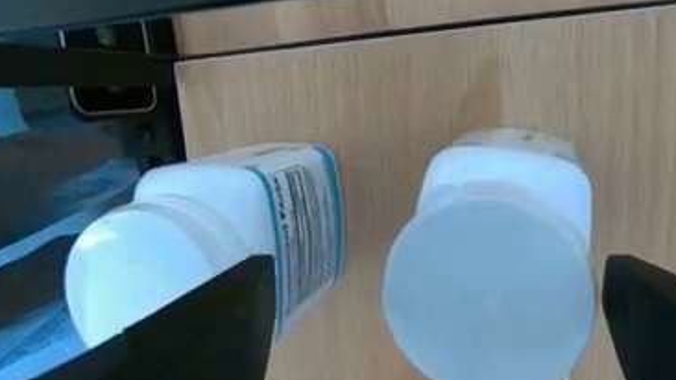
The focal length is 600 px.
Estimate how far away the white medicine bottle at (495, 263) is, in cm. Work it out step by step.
Actual size: about 3.7 cm
Edges: (386, 263), (591, 263)
Size in pixels = 591 - 386 = 205 px
Distance = focal length * actual size / size in pixels = 600 * 3.7 / 205 = 10.8 cm
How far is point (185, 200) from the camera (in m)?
0.137
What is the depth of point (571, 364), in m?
0.107
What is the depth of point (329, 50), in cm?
19.7
